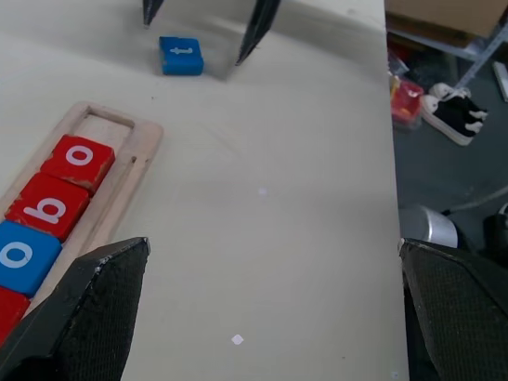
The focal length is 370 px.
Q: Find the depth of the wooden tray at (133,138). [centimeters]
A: 23.0 centimeters.
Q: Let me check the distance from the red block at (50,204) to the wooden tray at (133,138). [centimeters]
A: 6.6 centimeters.
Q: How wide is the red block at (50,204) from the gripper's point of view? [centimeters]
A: 3.4 centimeters.
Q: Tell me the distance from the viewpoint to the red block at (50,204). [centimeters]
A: 19.3 centimeters.
